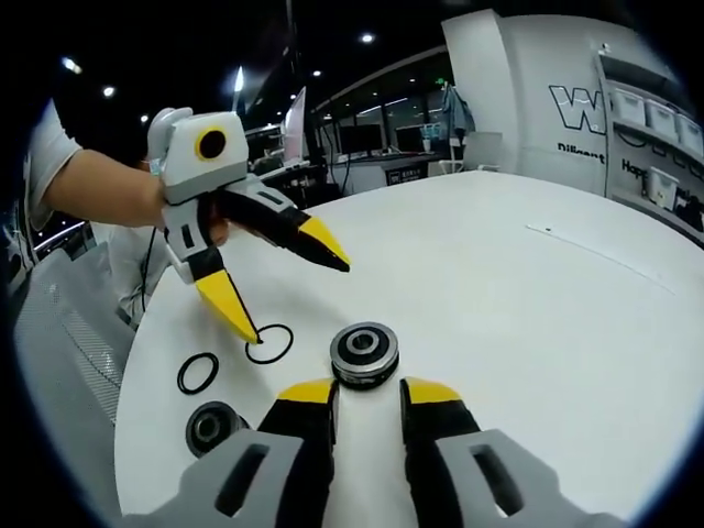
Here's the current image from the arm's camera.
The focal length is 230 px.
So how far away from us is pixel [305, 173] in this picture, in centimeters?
~64.7 centimeters
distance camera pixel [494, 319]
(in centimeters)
~15.3 centimeters
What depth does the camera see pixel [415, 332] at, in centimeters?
~15.9 centimeters
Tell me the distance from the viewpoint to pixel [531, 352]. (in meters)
~0.118 meters
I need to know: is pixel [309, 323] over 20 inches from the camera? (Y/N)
N
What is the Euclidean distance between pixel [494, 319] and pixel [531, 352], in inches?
~1.6 inches
